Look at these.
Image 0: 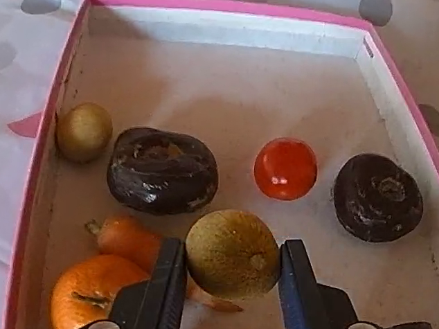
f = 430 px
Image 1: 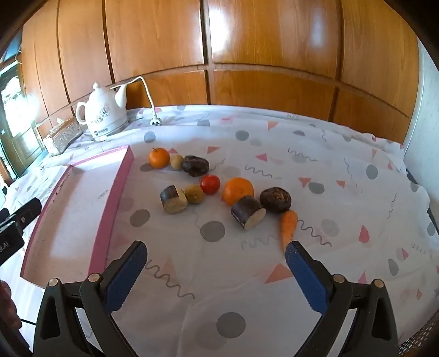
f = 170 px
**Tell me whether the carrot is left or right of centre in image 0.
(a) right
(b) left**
(b) left

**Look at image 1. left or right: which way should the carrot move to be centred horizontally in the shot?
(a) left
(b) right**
(a) left

